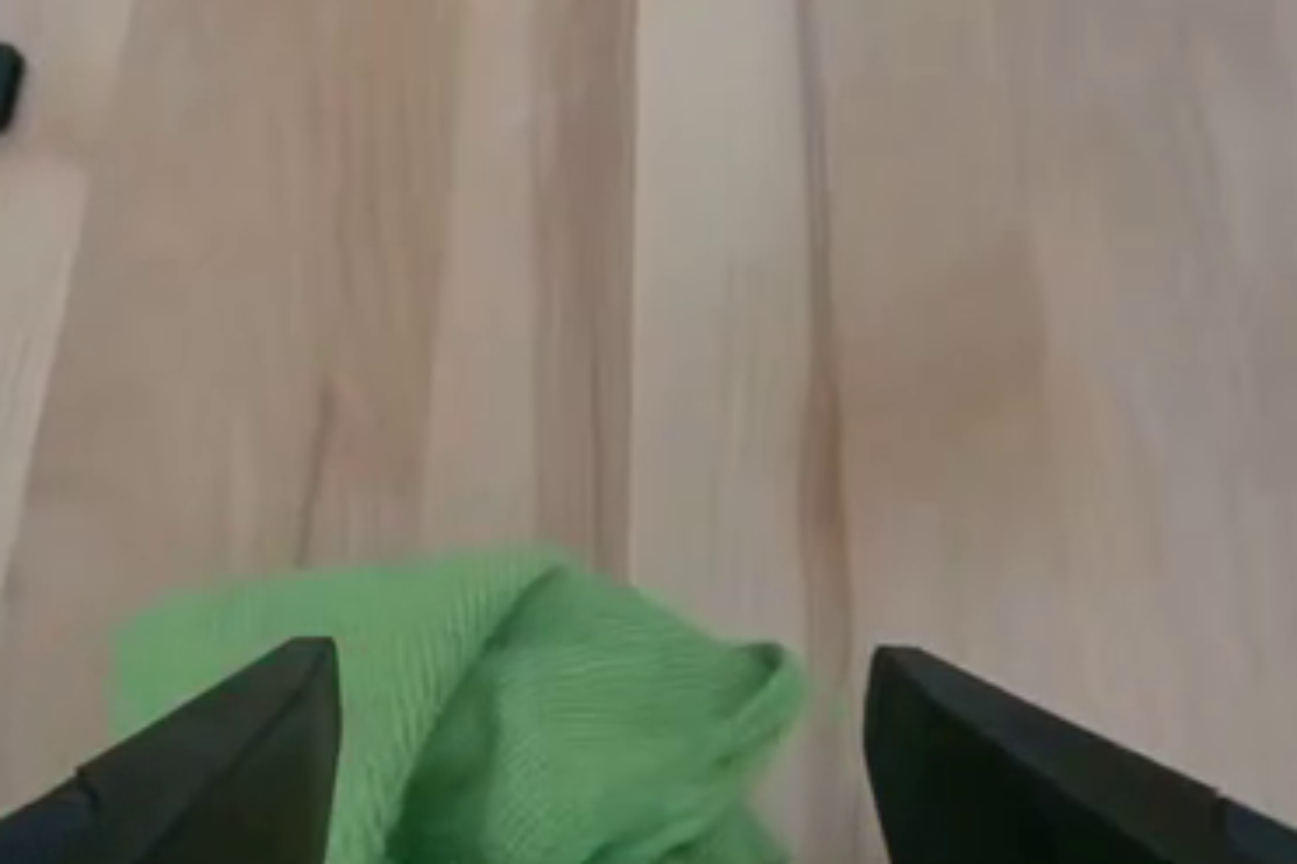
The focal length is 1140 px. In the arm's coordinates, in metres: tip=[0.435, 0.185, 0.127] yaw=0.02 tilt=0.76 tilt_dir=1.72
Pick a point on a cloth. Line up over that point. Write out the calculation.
Cloth: at (550, 848)
Spot straight below the gripper: (634, 793)
Offset right in the image: about -0.012 m
Offset up in the image: about -0.009 m
Image right, in the arm's axes = (cos(yaw), sin(yaw)) = (cos(0.02), sin(0.02)) = (1.000, 0.020)
Image up, in the arm's axes = (-sin(yaw), cos(yaw)) = (-0.020, 1.000)
Move = offset right * image right + offset up * image up = -0.012 * (1.000, 0.020) + (-0.009) * (-0.020, 1.000) = (-0.012, -0.009) m
Goal = tip + move = (0.435, 0.185) + (-0.012, -0.009) = (0.423, 0.176) m
Distance to move = sqrt((-0.012)^2 + (-0.009)^2) = 0.015 m
Lined up before the move (within 0.02 m)? 0.015 < 0.02, so yes
